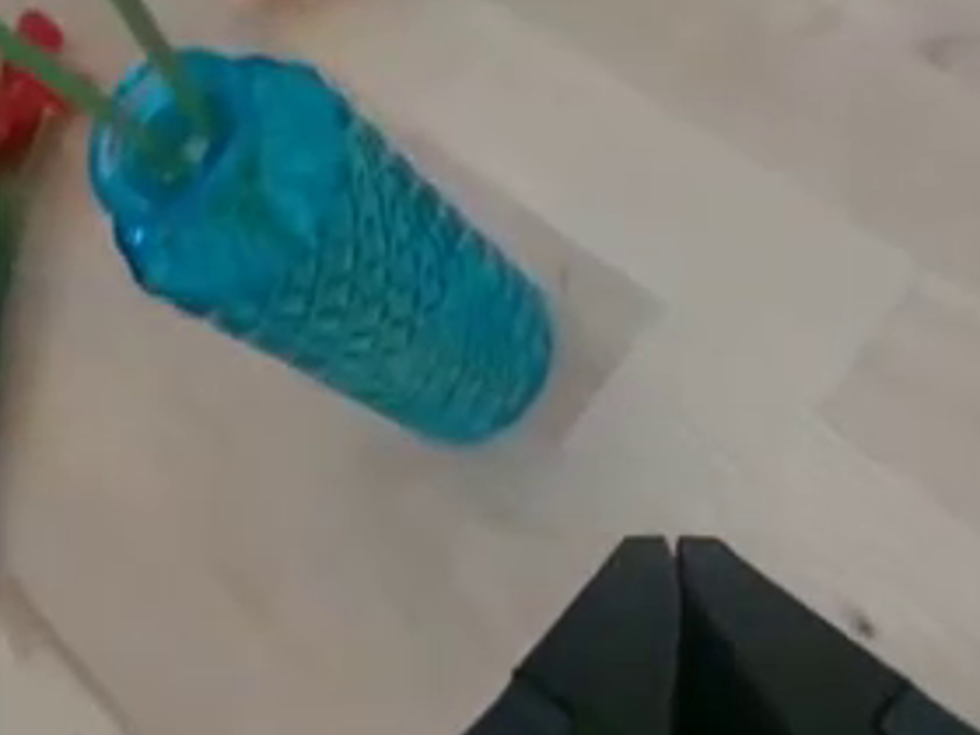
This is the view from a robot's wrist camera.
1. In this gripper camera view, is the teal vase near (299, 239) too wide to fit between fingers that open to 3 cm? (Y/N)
Y
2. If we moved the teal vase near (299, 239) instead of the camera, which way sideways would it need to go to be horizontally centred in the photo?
right
